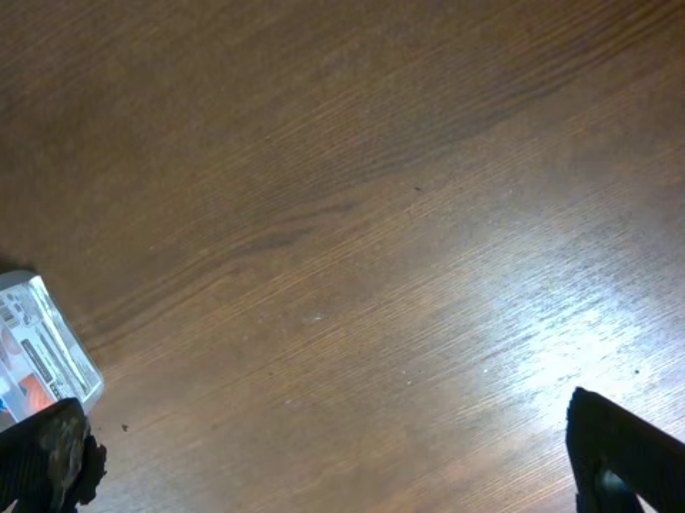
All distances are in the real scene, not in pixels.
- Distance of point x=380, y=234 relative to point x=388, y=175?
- roughly 4.2 cm
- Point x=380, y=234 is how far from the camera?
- I'd estimate 33.7 cm.
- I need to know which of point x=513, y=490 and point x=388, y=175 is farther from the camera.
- Point x=513, y=490 lies farther out.
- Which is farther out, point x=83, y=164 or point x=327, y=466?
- The farther one is point x=327, y=466.
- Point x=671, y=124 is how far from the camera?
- That's 33.7 cm.
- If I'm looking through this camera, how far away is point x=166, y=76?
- Point x=166, y=76 sits about 30.5 cm away.
